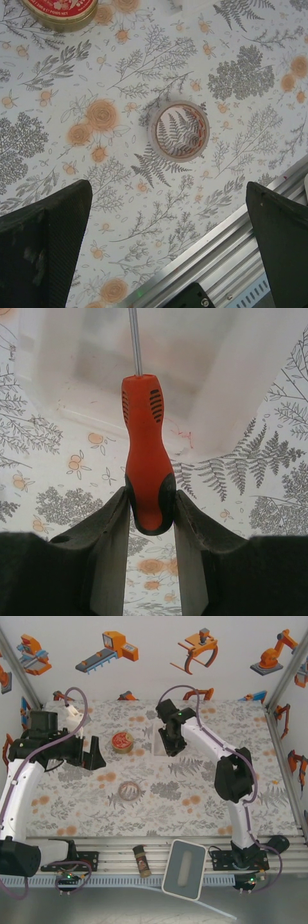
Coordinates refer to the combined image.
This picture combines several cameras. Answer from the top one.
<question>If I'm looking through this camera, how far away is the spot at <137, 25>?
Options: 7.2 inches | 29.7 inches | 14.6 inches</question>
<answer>14.6 inches</answer>
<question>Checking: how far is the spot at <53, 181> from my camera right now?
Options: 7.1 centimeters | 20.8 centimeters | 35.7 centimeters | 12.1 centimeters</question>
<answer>35.7 centimeters</answer>
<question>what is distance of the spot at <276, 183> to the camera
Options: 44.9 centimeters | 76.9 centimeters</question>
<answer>44.9 centimeters</answer>
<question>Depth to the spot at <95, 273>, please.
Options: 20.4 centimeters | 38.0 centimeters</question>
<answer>38.0 centimeters</answer>
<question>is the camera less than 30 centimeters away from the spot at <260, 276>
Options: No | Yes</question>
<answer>No</answer>
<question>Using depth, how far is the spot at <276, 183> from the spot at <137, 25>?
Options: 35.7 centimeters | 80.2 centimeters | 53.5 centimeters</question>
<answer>35.7 centimeters</answer>
